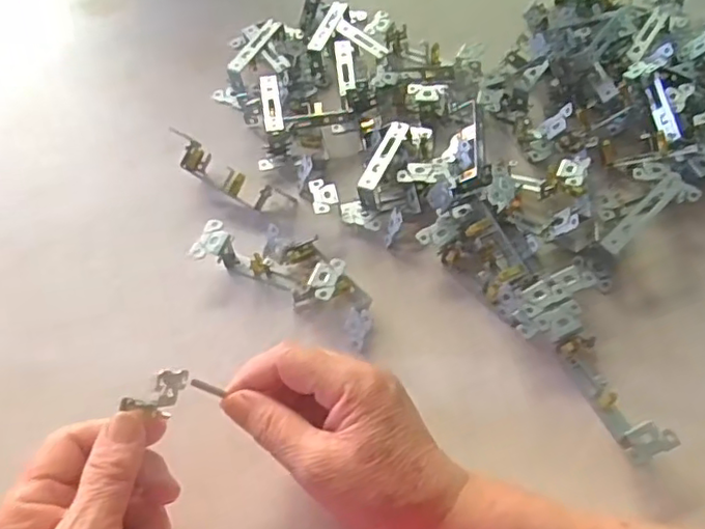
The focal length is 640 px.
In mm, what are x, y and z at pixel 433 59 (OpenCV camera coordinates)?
(73, -184, 573)

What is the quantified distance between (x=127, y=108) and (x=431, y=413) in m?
0.370

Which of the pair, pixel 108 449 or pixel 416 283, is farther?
pixel 416 283

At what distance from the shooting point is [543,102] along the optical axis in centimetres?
53.6

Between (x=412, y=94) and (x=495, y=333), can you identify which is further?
(x=412, y=94)

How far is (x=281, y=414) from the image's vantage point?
34.1 cm

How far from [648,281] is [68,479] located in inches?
15.19

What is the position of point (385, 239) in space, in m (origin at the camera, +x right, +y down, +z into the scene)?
(0.024, -0.019, 0.476)

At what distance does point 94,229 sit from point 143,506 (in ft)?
0.777

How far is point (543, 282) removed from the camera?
43.0cm

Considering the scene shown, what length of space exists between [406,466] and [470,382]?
11.0 centimetres

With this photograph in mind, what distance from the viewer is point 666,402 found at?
0.413 m

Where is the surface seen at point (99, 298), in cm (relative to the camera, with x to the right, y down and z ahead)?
(-18.2, 2.4, 46.9)

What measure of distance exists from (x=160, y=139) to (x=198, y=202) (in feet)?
0.249

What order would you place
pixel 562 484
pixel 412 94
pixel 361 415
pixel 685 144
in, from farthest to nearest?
pixel 412 94 → pixel 685 144 → pixel 562 484 → pixel 361 415

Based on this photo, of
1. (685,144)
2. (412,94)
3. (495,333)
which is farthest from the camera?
(412,94)

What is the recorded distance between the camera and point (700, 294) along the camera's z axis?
0.433m

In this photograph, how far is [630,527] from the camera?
314mm

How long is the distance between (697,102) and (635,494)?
0.304 meters

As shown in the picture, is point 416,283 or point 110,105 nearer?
point 416,283

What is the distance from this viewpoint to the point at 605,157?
0.494m

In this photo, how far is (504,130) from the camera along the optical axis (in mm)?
527

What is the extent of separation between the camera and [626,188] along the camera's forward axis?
49.3 centimetres
